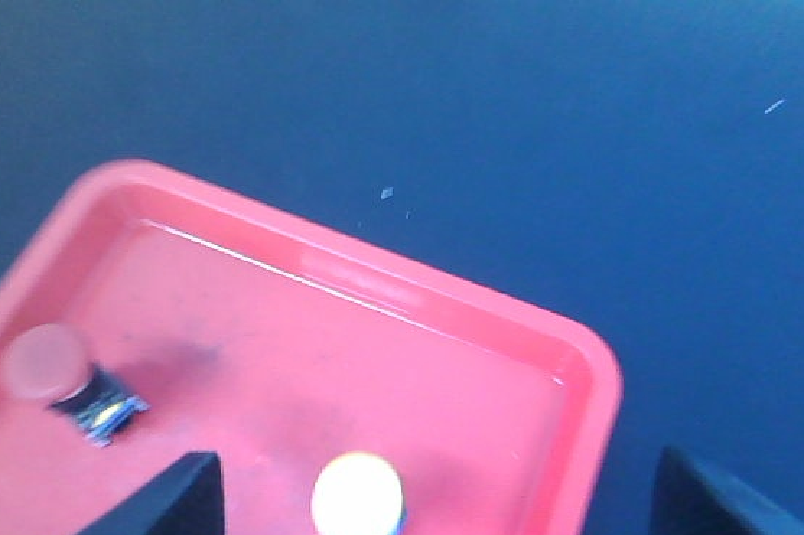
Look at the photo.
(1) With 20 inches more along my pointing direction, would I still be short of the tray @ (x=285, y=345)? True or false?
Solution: False
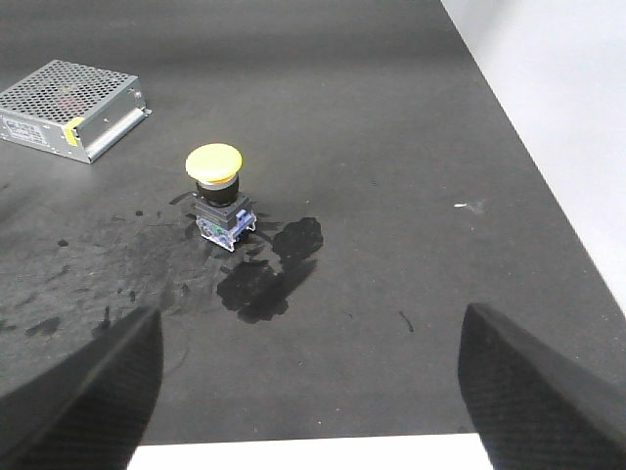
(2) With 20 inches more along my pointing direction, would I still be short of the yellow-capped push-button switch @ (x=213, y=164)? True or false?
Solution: False
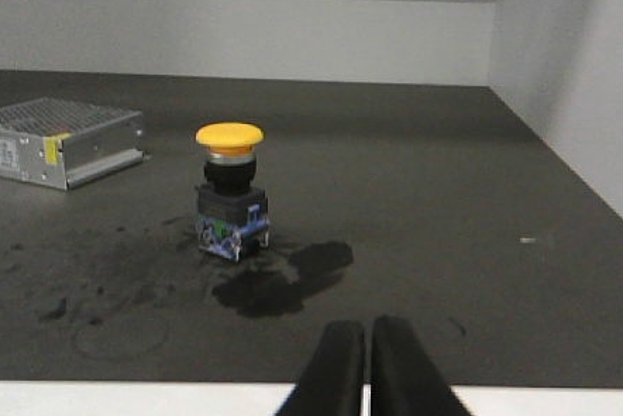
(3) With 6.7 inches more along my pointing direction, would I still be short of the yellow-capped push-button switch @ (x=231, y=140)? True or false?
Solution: True
